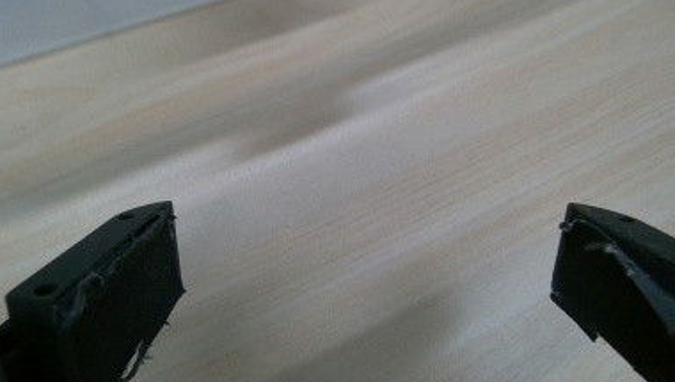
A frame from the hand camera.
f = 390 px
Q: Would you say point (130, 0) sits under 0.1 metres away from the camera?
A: Nope.
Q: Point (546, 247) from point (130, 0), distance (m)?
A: Approximately 0.183 metres.
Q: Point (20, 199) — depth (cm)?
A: Approximately 12.0 centimetres.
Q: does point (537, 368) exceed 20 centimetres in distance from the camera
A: Nope.
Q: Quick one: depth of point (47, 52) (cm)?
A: Approximately 13.9 centimetres.
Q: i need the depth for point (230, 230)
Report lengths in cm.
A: Approximately 12.5 centimetres.
